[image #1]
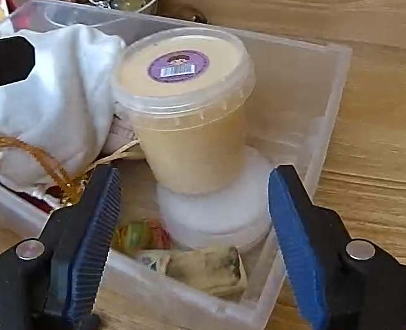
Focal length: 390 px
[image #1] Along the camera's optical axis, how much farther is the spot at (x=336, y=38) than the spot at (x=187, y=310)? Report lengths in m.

0.198 m.

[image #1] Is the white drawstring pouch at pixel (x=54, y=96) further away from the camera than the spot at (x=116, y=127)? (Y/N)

N.

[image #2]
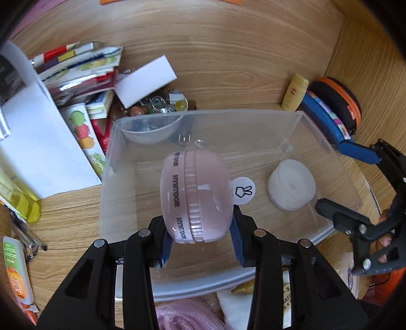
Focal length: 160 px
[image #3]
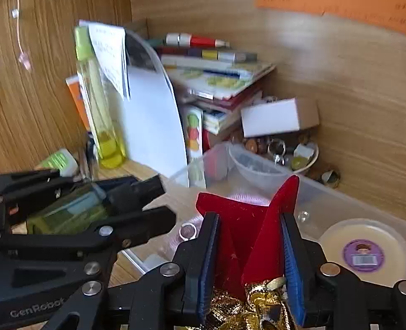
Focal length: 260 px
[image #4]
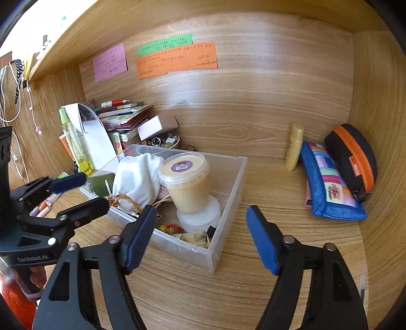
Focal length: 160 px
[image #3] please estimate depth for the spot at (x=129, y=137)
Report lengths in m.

0.386 m.

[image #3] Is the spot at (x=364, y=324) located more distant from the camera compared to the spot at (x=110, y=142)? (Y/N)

N.

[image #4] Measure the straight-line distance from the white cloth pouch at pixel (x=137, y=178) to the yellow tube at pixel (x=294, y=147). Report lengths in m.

0.295 m.

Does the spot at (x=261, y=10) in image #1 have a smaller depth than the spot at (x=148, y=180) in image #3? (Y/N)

N.

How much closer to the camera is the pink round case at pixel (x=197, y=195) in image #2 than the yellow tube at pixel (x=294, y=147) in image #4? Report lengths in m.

0.204 m.

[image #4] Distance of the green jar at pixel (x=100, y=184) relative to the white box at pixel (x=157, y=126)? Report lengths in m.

0.169 m.

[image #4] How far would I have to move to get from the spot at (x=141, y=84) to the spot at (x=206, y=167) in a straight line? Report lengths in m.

0.312 m.

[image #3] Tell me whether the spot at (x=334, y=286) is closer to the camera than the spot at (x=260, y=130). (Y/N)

Y.

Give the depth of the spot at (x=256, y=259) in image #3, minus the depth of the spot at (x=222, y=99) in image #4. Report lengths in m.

-0.226 m.

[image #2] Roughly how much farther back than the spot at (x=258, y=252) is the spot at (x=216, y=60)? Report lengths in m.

0.156 m.

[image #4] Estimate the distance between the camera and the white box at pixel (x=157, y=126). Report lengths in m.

0.324 m.

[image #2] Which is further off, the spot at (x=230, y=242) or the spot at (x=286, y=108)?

The spot at (x=286, y=108).

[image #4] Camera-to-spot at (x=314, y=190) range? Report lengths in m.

0.198 m.

